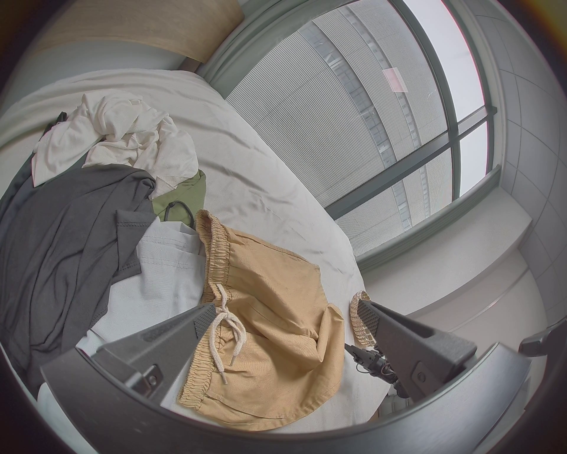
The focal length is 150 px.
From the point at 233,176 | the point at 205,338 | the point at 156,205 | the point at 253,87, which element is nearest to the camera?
the point at 205,338

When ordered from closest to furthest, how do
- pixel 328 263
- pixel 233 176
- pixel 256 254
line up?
1. pixel 256 254
2. pixel 233 176
3. pixel 328 263

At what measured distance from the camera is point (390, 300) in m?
1.578

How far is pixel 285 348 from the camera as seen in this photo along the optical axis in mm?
224

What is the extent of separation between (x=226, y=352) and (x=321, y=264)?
0.519 m

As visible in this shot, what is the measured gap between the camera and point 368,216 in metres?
1.528

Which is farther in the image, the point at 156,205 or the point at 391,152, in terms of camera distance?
the point at 391,152

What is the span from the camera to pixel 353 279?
946 mm

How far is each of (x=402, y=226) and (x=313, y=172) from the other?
134.1cm

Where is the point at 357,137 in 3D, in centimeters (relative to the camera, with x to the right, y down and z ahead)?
(61.9, -75.5, 109.1)

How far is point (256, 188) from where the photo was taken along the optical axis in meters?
0.506

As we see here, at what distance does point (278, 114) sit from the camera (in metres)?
0.982

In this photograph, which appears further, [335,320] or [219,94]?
[219,94]

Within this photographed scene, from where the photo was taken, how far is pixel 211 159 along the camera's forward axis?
0.379 m

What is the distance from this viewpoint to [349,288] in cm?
78.6

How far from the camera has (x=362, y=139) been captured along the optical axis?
110.0 centimetres

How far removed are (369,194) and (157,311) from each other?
5.130 feet

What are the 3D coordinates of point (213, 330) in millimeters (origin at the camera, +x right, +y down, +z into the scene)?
(-94, 137, 169)

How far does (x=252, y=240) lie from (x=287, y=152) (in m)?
1.046

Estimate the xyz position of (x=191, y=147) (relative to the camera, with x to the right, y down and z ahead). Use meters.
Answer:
(-0.194, -0.168, 0.269)

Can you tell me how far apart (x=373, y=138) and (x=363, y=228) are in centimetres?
96.1

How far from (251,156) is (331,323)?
0.692m

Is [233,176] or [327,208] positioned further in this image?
[327,208]
